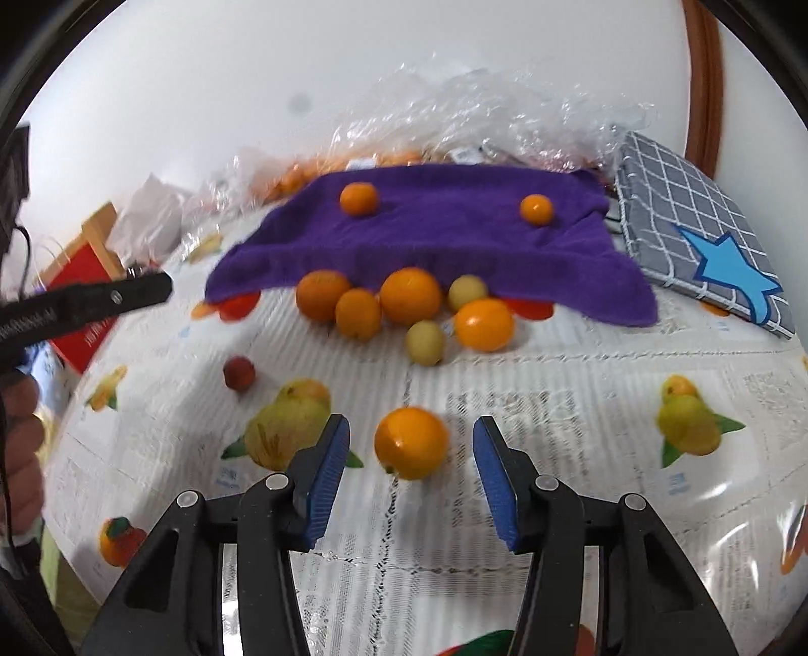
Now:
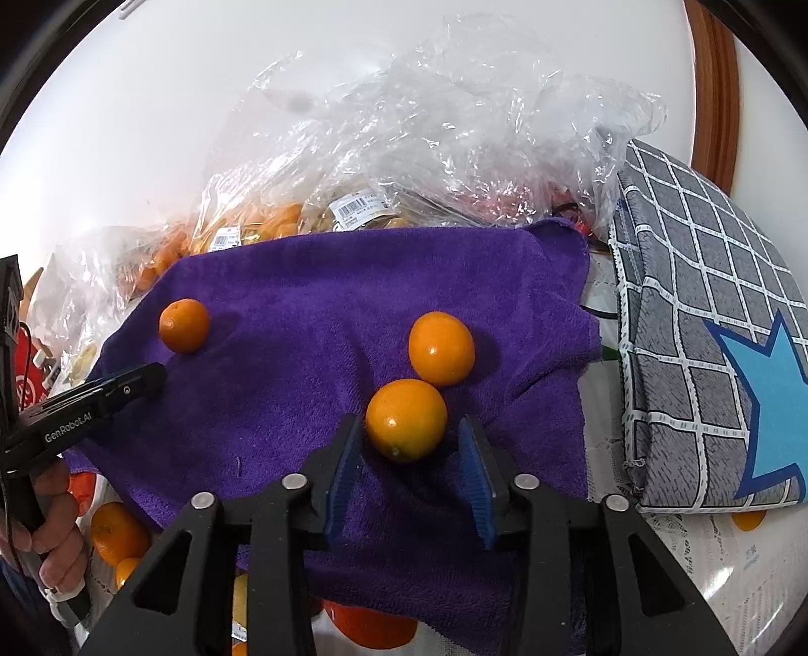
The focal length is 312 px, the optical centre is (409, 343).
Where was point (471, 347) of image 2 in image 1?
[551, 208]
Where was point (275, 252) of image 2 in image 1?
[417, 172]
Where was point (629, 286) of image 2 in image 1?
[625, 201]
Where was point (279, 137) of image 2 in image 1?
[401, 105]
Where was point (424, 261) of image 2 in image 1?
[515, 183]
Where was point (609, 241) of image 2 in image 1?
[614, 184]
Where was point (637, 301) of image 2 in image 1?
[628, 206]
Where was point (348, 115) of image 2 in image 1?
[453, 99]
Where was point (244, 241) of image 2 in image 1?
[381, 166]
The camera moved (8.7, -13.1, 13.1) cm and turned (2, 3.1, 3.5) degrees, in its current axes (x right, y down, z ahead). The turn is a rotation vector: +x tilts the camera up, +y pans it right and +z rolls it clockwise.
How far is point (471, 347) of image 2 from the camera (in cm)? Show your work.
In image 1: (551, 208)
Lens distortion: too large to triangulate
Estimated depth: about 14.0 cm
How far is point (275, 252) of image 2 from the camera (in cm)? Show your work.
In image 1: (417, 172)
Lens distortion: too large to triangulate
Estimated depth: about 22.8 cm
